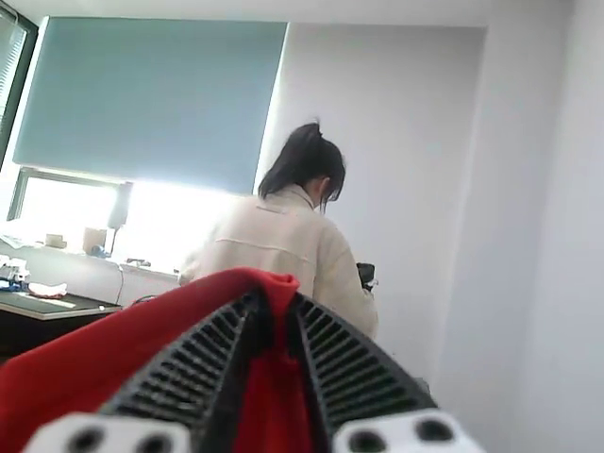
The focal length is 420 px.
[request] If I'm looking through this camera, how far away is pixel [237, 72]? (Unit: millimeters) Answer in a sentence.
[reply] Along the camera's viewing axis, pixel [237, 72] is 2361mm out.
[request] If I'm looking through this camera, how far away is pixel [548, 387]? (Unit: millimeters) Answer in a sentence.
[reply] Along the camera's viewing axis, pixel [548, 387] is 1385mm out.
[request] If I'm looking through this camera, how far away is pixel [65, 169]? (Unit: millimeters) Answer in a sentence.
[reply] Along the camera's viewing axis, pixel [65, 169] is 2688mm out.
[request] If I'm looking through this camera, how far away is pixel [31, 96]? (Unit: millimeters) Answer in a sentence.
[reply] Along the camera's viewing axis, pixel [31, 96] is 2852mm out.
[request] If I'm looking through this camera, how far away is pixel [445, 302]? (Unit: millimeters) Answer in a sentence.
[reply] Along the camera's viewing axis, pixel [445, 302] is 1766mm out.
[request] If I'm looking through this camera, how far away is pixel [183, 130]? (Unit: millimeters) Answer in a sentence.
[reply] Along the camera's viewing axis, pixel [183, 130] is 2442mm out.
